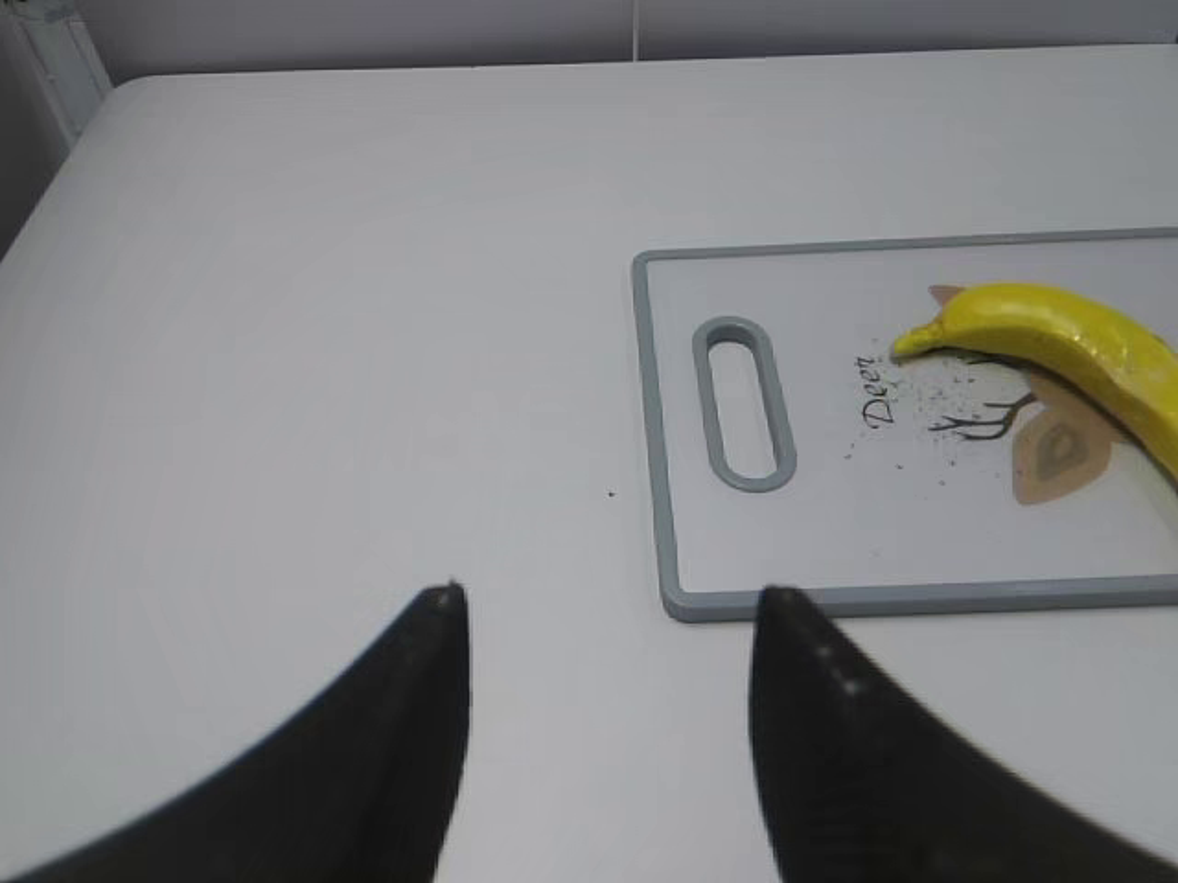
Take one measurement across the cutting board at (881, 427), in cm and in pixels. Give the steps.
Physical size ≈ 21.6 cm
Opposite edges: (647, 438), (1109, 418)
Apparent size = √((1109 − 647)² + (438 − 418)²) = 462 px
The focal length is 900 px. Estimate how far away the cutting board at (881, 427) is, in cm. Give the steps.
Distance from the camera = focal length × physical size / apparent size = 900 × 21.6 / 462 = 42.1 cm
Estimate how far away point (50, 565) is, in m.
0.404
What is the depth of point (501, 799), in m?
0.331
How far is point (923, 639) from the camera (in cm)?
36.5
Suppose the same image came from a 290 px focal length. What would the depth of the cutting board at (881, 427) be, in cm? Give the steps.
Distance from the camera = focal length × physical size / apparent size = 290 × 21.6 / 462 = 13.6 cm
